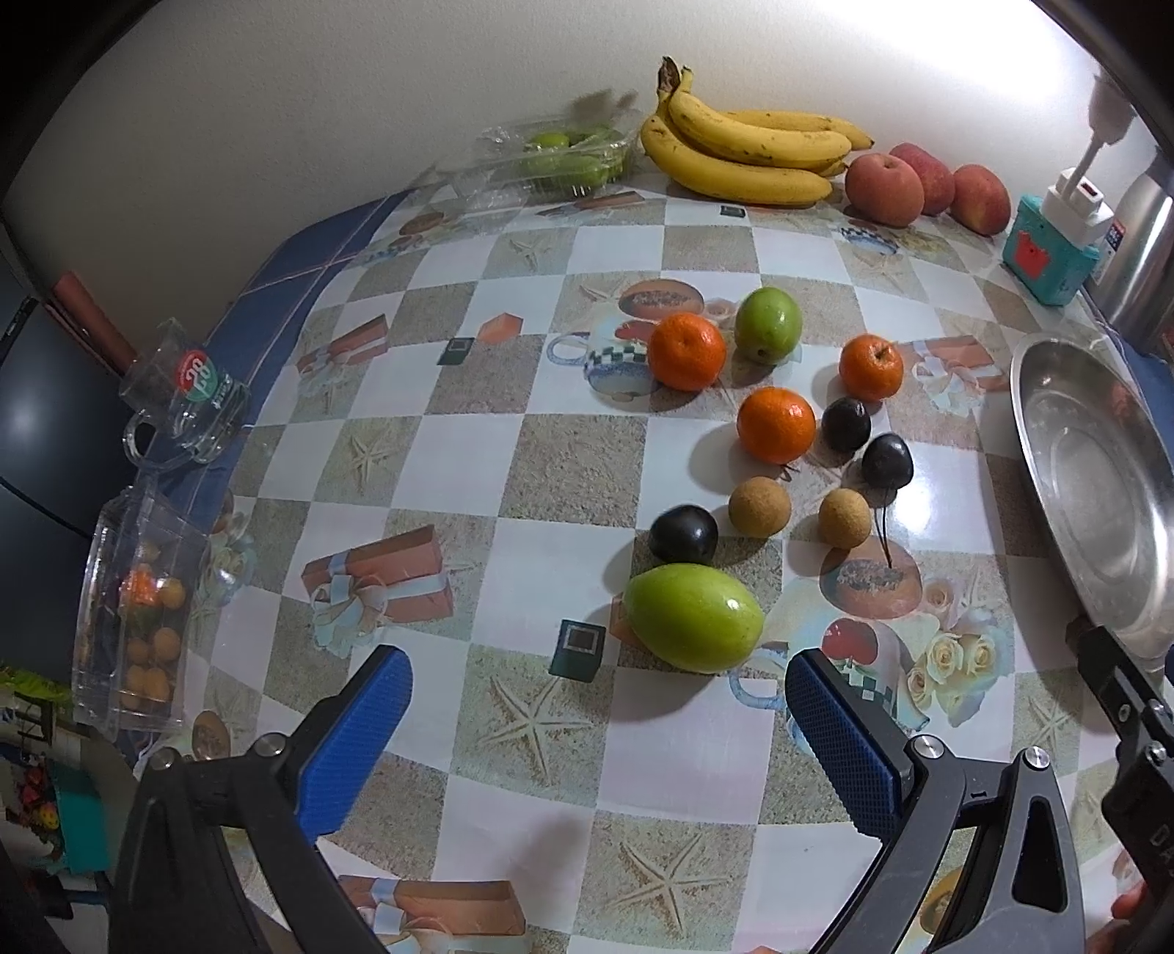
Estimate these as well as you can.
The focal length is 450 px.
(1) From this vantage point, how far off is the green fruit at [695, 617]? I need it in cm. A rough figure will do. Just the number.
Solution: 15
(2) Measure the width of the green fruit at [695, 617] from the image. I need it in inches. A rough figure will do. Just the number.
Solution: 2
